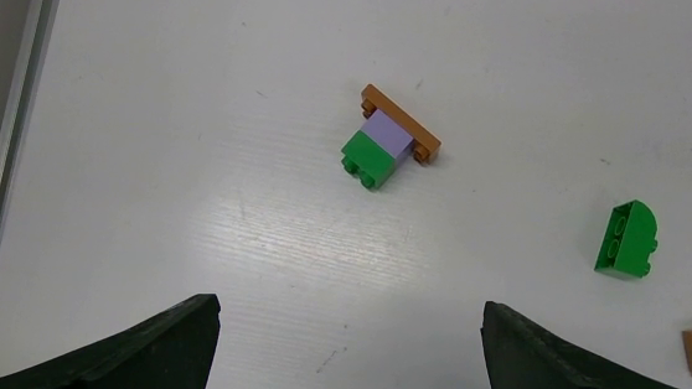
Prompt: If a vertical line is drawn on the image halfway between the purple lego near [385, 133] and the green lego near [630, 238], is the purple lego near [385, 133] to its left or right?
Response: left

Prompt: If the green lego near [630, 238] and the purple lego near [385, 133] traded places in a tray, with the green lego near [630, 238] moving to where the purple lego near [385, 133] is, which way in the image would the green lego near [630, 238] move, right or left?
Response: left

